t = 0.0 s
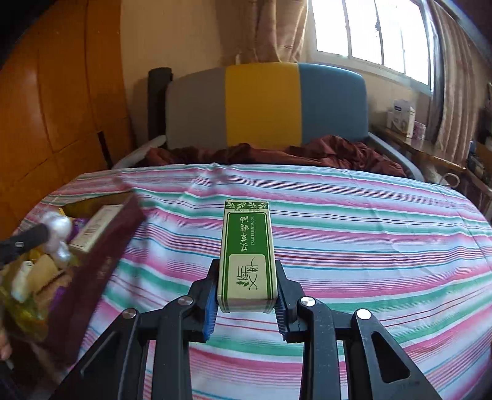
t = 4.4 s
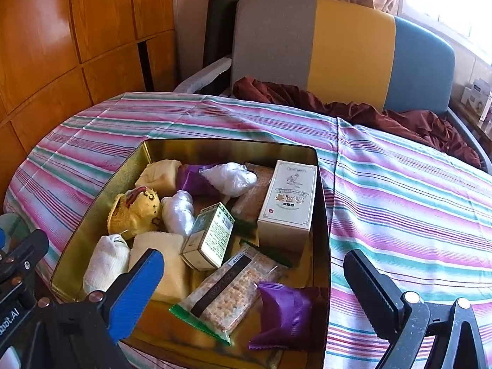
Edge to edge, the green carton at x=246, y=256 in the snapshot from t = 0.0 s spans 1.2 inches.
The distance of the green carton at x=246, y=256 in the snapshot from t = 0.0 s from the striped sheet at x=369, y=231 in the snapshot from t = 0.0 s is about 9.4 inches.
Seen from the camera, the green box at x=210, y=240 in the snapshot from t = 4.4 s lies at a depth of 7.6 inches.
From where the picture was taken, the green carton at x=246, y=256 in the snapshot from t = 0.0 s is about 4.0 inches away.
